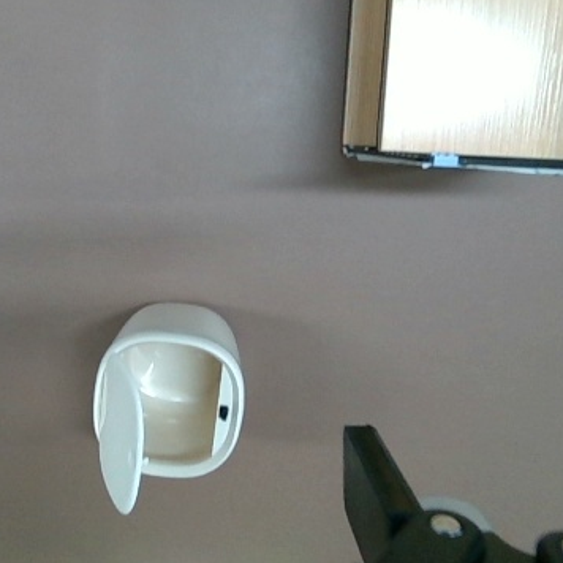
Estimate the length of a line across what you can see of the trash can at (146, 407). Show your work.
Physical span ≈ 13.9 cm
Endpoints: (91, 417), (244, 390)
Apparent span = √((244 − 91)² + (417 − 390)²) = 155 px
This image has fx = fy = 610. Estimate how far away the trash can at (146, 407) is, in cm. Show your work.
Depth = focal length × physical span / apparent span = 610 × 13.9 / 155 = 54.7 cm
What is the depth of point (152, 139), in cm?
63.5
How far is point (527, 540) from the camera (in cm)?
68.3
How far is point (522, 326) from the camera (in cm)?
65.3
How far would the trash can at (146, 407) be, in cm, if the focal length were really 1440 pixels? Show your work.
Depth = focal length × physical span / apparent span = 1440 × 13.9 / 155 = 129.1 cm
